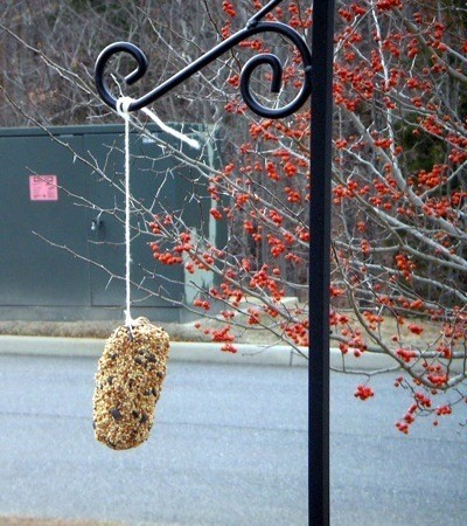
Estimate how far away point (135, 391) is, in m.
2.172
